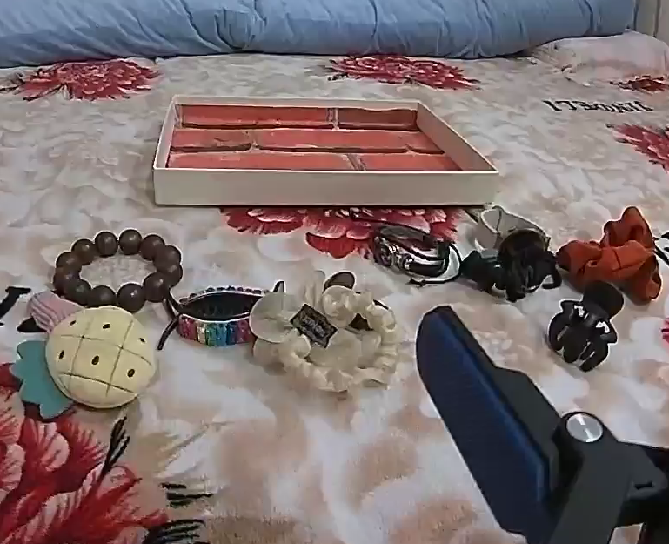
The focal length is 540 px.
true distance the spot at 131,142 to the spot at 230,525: 48.7 cm.
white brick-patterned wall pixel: No white brick-patterned wall in view.
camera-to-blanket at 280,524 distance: 22.1 cm.
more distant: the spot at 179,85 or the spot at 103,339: The spot at 179,85.
